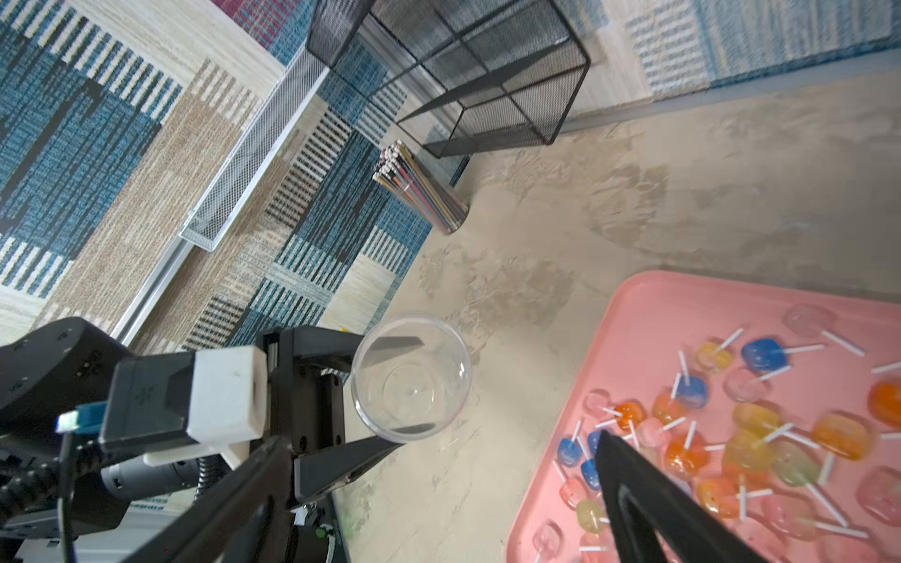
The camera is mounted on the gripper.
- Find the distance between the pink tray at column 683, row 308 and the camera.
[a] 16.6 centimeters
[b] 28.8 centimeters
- b
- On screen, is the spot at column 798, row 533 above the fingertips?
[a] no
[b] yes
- a
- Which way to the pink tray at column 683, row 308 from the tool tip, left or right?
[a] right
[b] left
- a
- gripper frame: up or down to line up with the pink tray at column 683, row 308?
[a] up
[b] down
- b
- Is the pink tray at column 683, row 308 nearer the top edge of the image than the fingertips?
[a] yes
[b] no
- a
